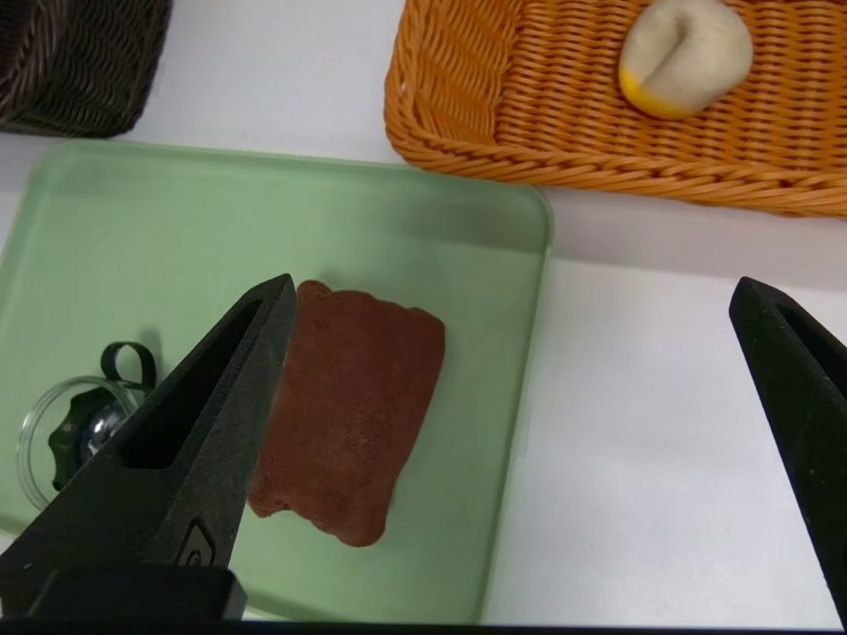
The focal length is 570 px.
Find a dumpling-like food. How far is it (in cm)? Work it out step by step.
Pixel: (685, 54)
Opposite edges: (619, 59), (752, 59)
Apparent size = 752 − 619 = 133 px
True size ≈ 6.6 cm
Depth = focal length × true size / apparent size = 570 × 6.6 / 133 = 28.3 cm
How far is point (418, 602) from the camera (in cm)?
30.6
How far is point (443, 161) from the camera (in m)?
0.26
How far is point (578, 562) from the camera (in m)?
0.29
